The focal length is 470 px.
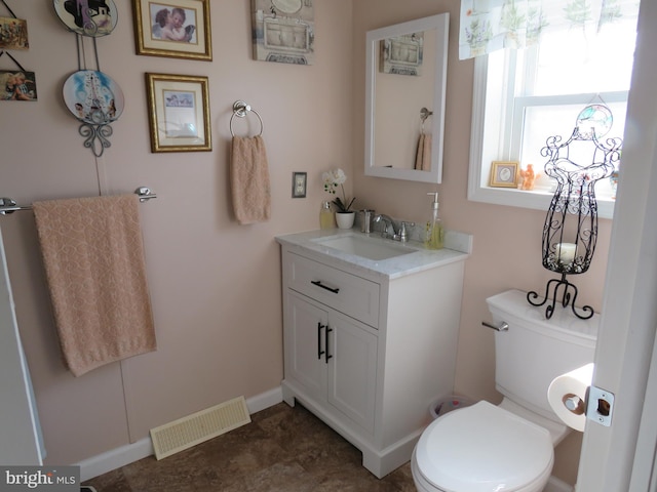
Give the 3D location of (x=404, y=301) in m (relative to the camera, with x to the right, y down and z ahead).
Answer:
(0.31, 0.23, 1.89)

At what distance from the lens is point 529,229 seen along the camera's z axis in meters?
1.85

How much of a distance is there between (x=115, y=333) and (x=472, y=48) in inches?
72.0

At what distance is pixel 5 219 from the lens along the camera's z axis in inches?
65.9

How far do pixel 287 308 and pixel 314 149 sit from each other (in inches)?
33.2

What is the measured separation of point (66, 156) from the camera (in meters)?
1.77

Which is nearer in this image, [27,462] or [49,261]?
[27,462]

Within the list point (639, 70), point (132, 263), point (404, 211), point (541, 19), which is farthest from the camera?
point (404, 211)

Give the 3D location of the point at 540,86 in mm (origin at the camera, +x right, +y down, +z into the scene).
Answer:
(839, -632, 1852)

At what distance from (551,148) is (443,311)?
2.63 feet

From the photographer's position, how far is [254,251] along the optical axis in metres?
2.33

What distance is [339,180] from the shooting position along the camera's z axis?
2.46 metres

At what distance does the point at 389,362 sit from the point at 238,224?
0.95m

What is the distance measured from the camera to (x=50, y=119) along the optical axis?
67.6 inches

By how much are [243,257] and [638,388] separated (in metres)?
1.86

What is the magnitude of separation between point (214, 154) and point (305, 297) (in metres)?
0.80

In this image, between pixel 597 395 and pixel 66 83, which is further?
pixel 66 83

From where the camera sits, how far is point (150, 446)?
2148 millimetres

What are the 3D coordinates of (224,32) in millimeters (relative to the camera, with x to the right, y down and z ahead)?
(-457, -939, 2051)

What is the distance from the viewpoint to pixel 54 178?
1.75m

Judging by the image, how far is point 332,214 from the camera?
8.41 feet

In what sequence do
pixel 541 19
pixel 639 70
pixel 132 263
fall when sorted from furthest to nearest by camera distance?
pixel 132 263, pixel 541 19, pixel 639 70
